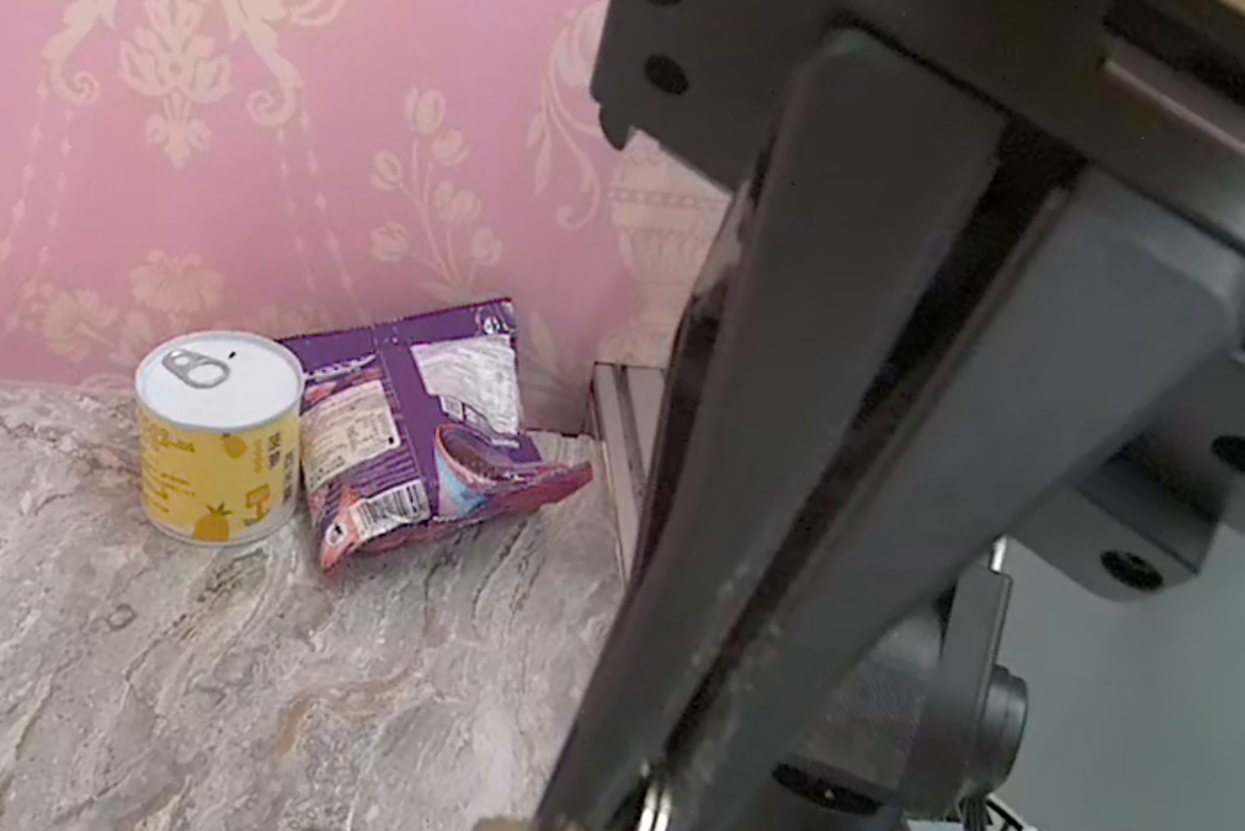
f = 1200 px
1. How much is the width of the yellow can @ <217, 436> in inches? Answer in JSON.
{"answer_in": 2.8}
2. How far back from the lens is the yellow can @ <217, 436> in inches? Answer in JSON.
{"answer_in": 20.8}
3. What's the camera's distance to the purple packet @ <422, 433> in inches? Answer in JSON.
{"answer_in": 22.9}
